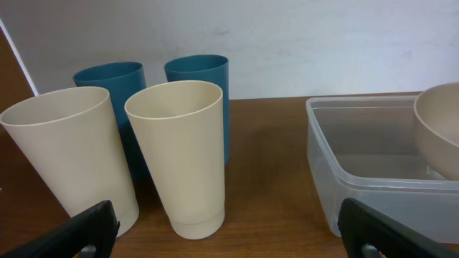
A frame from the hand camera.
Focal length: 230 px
[request] Nudging the container @ column 368, row 165 so it sits nearer the image's vertical centre line means moving it which way, left or right?
[reply] Left
[request] Drag the bowl @ column 437, row 101 horizontally toward the nearest side edge of the frame. Which of its sides is at the front, left or right?
[reply] Right
[request] Which thirds line would the bowl @ column 437, row 101 have to cross the centre of the frame to reach: left or right?
[reply] Left
